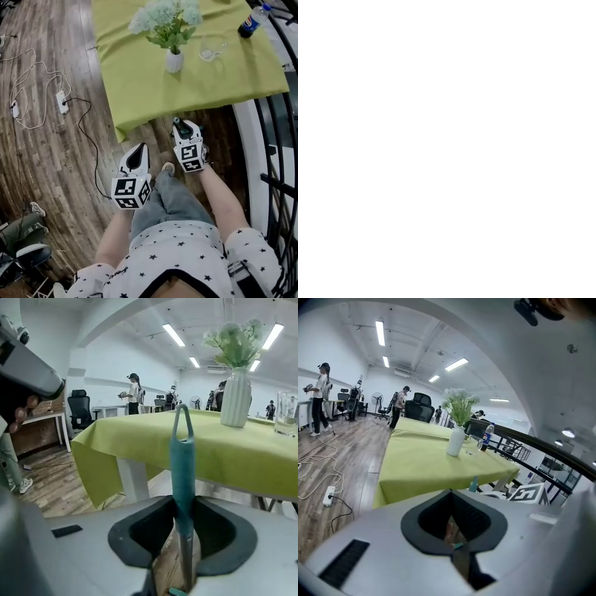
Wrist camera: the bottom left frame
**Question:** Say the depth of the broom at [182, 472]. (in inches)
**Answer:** 3.6

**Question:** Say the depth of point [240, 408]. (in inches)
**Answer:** 6.1

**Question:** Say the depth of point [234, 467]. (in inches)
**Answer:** 3.4

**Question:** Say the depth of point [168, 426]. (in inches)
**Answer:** 5.6

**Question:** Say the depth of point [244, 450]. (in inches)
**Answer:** 3.1

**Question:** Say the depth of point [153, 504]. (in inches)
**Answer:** 3.5

